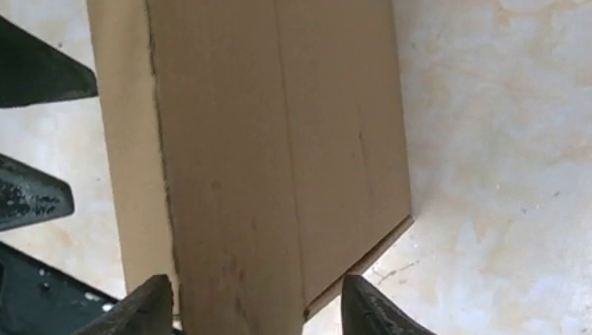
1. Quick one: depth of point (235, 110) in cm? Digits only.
16.2
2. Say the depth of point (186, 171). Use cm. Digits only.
14.1
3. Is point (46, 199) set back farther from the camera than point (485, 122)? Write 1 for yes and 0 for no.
0
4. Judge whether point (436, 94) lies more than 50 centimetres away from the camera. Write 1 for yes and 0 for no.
0
